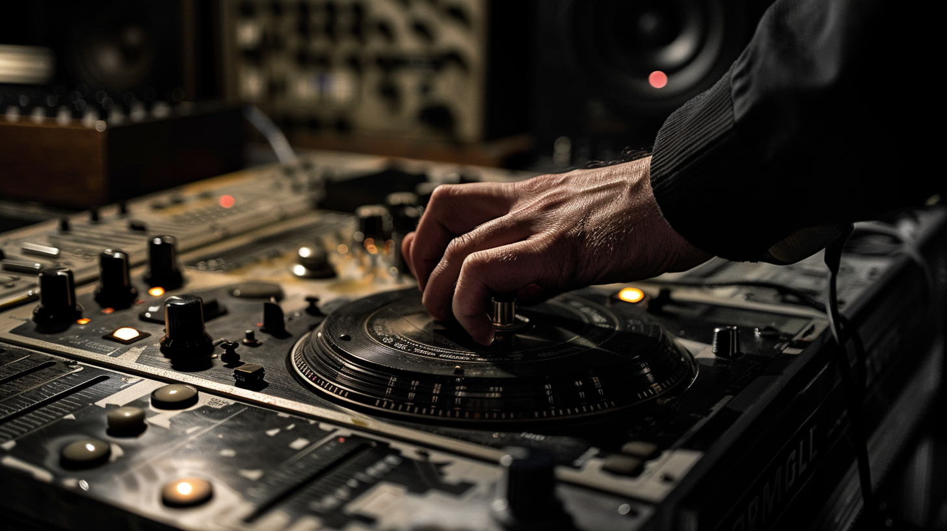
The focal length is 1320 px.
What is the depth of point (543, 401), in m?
0.706
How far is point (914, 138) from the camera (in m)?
0.680
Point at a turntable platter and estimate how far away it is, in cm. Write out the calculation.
Location: (495, 373)
Edge pixels: (291, 359), (694, 362)
Apparent span = sqrt((694 - 291)**2 + (362 - 359)**2) = 403 px
True span ~ 22.8 cm
Distance from the camera = focal length * true span / apparent span = 1320 * 22.8 / 403 = 74.7 cm
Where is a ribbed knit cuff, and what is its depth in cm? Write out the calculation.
Location: (706, 176)
Edge pixels: (693, 99), (722, 256)
Apparent span = sqrt((722 - 693)**2 + (256 - 99)**2) = 160 px
True span ~ 9.0 cm
Distance from the camera = focal length * true span / apparent span = 1320 * 9.0 / 160 = 74.2 cm
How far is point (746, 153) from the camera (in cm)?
71.9
